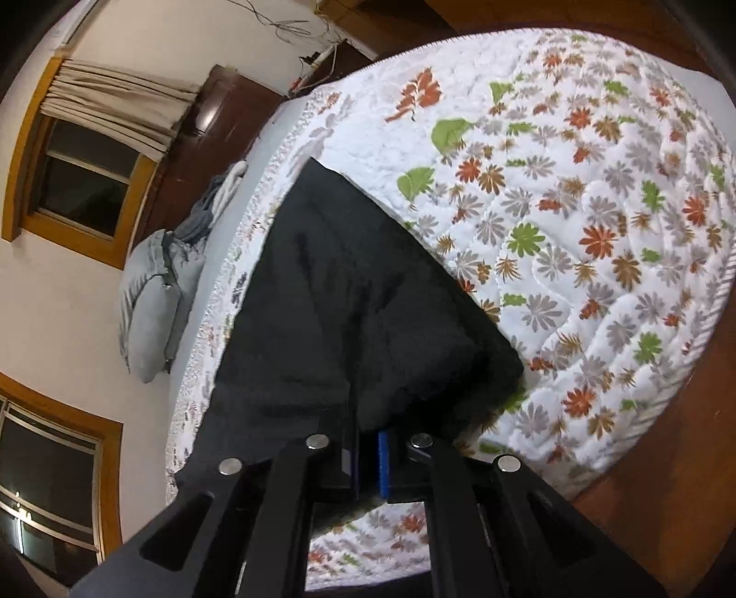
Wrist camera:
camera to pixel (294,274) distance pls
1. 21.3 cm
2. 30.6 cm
1
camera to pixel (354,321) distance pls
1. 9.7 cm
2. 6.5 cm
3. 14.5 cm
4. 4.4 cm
3
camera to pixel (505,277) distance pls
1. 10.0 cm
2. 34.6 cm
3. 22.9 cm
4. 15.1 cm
1
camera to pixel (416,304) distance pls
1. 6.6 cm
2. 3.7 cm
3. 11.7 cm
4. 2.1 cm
3
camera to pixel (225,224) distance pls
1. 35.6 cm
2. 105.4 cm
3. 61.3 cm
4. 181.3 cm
2
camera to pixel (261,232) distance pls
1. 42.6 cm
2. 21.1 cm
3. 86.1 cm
1
